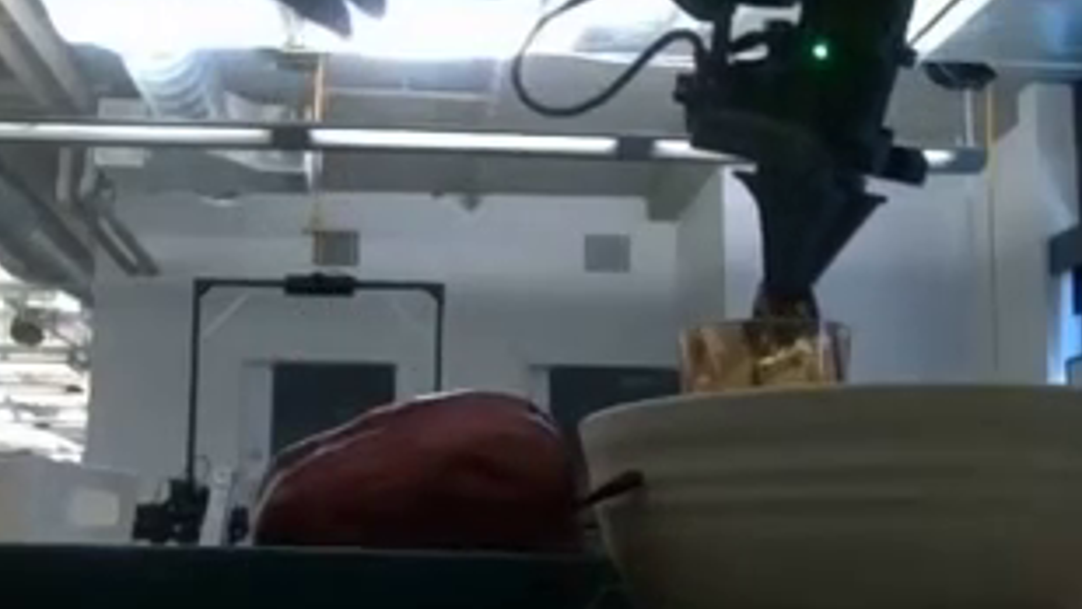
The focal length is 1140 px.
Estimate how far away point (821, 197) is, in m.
0.587
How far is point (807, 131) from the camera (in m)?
0.552
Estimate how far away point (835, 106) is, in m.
0.592
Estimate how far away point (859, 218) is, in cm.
63.2
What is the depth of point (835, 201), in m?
0.594
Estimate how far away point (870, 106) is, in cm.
59.3
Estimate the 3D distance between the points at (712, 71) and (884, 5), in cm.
8.9
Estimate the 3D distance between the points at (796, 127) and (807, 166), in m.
0.020
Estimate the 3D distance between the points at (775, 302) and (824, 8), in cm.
15.5
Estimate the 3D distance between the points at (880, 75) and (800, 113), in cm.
4.3
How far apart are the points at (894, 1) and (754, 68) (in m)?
0.075
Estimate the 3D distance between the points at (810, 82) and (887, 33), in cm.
4.2
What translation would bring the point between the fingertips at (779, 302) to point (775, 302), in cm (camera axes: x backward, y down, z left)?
0.8, 0.1, 0.5
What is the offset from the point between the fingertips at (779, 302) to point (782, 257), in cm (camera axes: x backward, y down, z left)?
2.2, -2.2, 0.5
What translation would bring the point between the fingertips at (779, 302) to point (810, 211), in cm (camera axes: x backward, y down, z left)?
4.5, -4.3, -0.2
